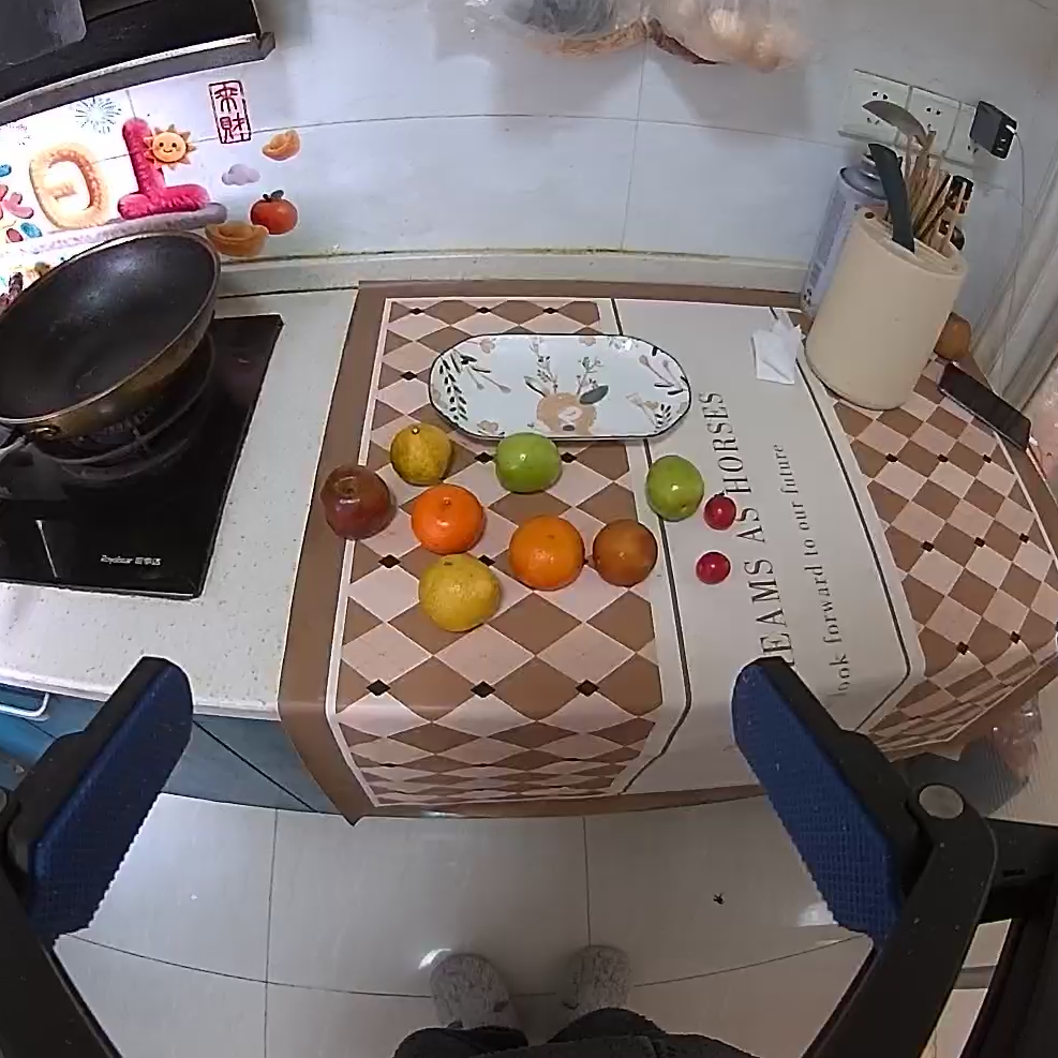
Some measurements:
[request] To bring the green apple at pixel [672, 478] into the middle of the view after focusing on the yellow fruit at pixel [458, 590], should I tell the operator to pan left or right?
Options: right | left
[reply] right
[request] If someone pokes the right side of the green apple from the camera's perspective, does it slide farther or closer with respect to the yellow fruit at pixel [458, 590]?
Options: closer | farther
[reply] closer
